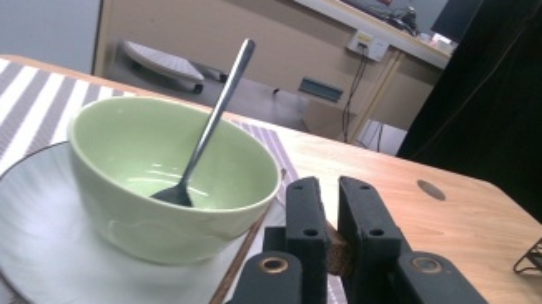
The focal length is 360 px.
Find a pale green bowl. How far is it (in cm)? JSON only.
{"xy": [133, 133], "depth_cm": 23.8}
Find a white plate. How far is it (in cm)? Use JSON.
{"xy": [87, 284], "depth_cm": 18.9}
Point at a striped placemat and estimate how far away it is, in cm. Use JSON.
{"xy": [5, 113], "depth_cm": 28.3}
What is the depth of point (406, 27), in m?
1.679
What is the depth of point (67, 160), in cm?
23.3
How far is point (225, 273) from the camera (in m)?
0.232
